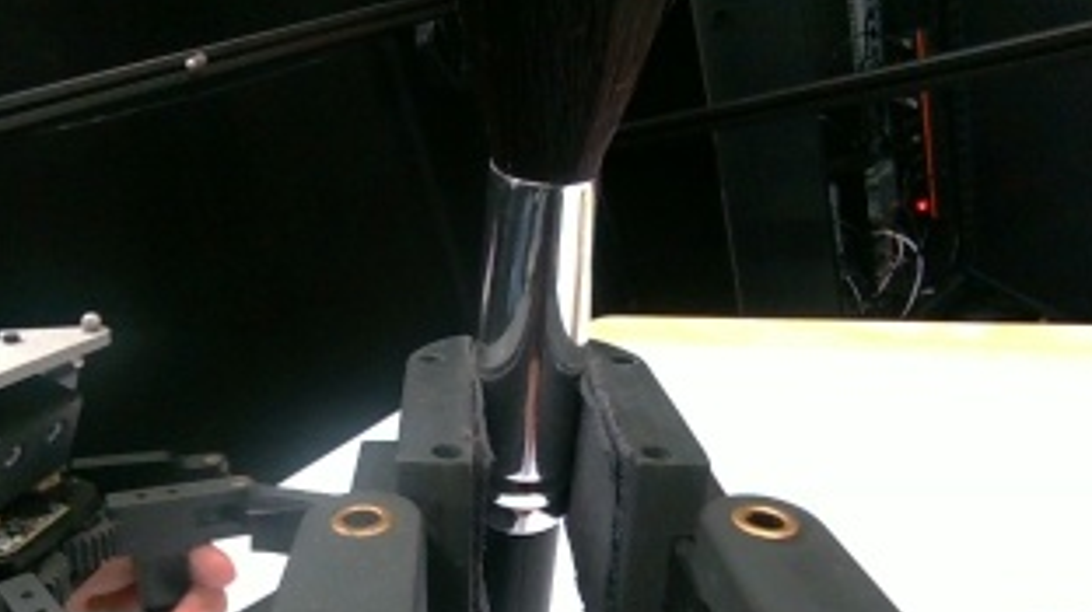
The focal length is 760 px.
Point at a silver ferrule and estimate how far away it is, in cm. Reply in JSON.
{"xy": [540, 215], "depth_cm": 8.4}
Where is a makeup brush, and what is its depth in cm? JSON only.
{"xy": [561, 12], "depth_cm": 6.8}
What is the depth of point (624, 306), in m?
1.606
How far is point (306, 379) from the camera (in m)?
1.279
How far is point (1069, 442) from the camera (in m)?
0.318
